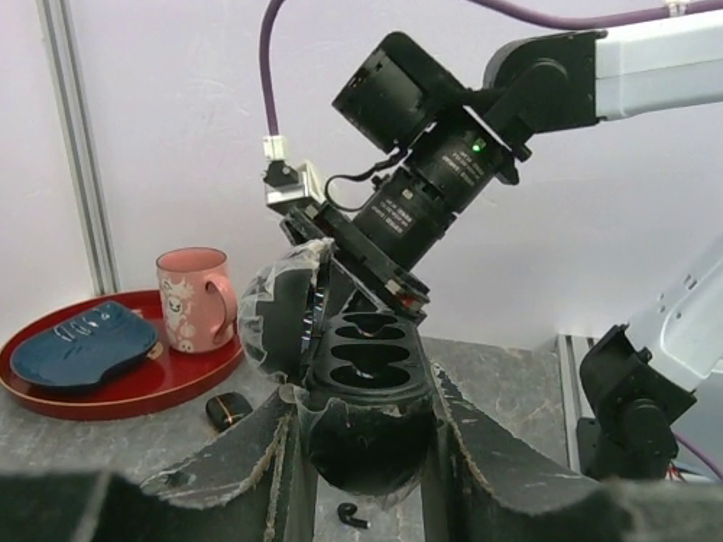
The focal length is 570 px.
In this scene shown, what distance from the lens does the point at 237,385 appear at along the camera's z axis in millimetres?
677

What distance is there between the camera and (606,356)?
18.69 inches

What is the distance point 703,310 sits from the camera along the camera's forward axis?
1.377 feet

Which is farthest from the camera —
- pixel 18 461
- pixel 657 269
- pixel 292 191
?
pixel 657 269

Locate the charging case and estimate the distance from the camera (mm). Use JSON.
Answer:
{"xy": [229, 411], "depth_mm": 593}

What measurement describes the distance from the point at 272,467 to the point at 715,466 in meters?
0.596

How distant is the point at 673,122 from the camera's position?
2.177 feet

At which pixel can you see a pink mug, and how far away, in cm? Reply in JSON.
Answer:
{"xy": [194, 299], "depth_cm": 69.8}

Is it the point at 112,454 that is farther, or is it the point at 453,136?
the point at 112,454

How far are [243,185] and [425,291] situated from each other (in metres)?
0.485

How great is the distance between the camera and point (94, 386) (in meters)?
0.635

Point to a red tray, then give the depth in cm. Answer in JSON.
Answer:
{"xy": [126, 390], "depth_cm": 65.4}

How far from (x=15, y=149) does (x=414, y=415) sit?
0.849 m

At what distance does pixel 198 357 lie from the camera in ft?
2.384

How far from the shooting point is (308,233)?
15.50 inches

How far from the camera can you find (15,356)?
673mm

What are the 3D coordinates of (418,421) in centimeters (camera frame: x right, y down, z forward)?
(1.0, 2.7, 10.1)

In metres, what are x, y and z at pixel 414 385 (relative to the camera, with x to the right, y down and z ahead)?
(0.011, 0.024, 0.115)

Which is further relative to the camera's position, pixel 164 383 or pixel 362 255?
pixel 164 383

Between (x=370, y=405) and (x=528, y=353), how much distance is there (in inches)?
26.79
